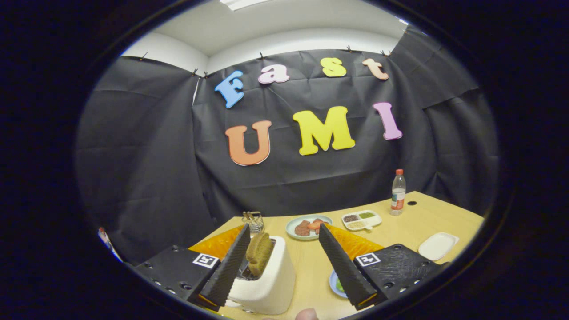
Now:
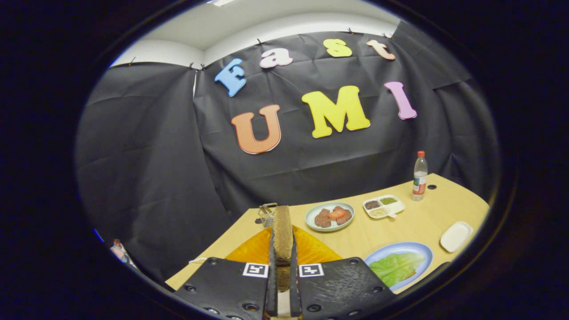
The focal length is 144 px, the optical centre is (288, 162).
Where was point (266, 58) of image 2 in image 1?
[264, 73]
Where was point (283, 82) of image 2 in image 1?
[278, 99]
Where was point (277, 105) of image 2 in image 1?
[269, 121]
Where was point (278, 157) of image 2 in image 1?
[265, 170]
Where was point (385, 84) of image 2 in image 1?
[373, 105]
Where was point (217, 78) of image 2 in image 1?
[217, 88]
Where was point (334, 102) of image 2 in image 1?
[322, 122]
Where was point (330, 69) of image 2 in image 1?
[323, 88]
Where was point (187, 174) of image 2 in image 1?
[178, 178]
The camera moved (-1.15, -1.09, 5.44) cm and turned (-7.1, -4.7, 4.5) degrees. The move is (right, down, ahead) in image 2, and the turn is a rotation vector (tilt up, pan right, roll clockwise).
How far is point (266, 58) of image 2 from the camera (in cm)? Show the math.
Match in image 1: (264, 73)
Lens distortion: too large to triangulate
Depth: about 75.4 cm
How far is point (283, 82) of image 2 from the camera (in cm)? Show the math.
Match in image 1: (278, 99)
Lens distortion: too large to triangulate
Depth: about 78.9 cm
